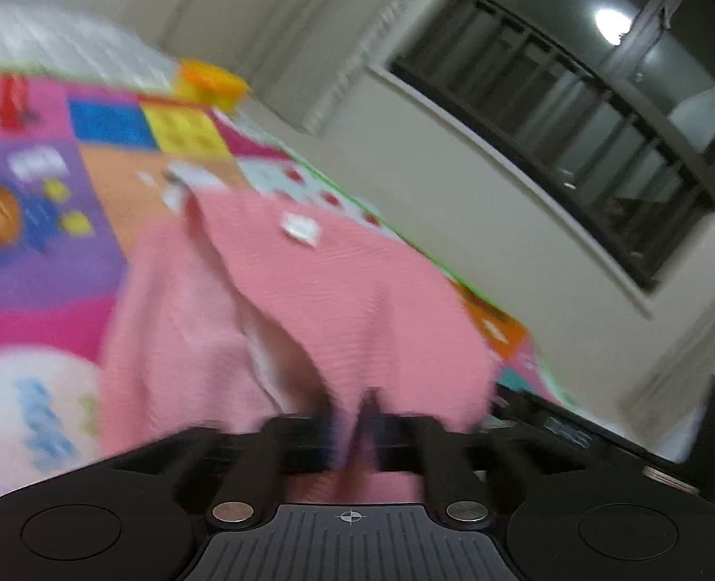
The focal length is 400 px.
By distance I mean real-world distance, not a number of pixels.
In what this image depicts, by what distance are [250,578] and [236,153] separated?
1.568 ft

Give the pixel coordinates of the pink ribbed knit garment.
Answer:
(338, 295)

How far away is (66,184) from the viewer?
0.779ft

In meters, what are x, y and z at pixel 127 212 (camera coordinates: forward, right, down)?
(0.262, -0.174, -0.061)

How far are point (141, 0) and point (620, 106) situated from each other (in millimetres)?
1731

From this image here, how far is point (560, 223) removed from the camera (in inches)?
51.46

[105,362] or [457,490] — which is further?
[105,362]

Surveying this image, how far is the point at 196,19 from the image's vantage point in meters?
1.126

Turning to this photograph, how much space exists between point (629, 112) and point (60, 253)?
1.719 meters

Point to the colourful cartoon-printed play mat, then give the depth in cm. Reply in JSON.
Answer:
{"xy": [19, 279], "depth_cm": 16.1}

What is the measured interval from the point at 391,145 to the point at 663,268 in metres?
1.180

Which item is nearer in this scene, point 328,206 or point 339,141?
point 328,206

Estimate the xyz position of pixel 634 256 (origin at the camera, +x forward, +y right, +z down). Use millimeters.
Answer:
(1273, 1077, -140)

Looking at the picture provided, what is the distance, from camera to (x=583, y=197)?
1.345 meters

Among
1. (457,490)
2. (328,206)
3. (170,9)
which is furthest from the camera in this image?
(170,9)

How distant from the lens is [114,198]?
0.864ft

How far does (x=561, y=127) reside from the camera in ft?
4.263

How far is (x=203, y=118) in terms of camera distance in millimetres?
451

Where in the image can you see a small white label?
[299,227]

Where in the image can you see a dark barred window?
(587, 125)

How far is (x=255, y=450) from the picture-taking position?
81 mm
